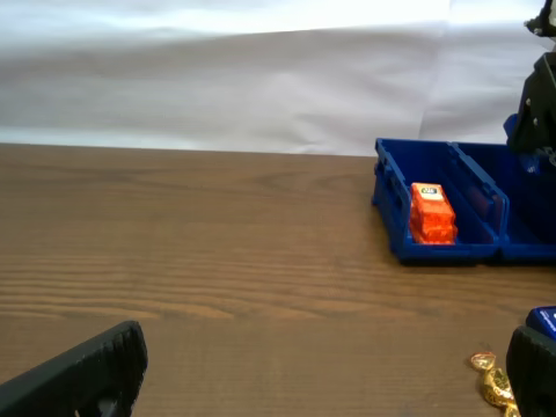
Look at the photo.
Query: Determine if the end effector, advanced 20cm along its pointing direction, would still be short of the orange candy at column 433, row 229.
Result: Yes.
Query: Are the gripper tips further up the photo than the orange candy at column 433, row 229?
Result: No.
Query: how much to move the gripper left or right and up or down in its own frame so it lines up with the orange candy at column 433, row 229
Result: In the gripper frame, pointing the fingers straight at the orange candy at column 433, row 229 calls for a shift of 10.6cm to the right and 12.7cm down.
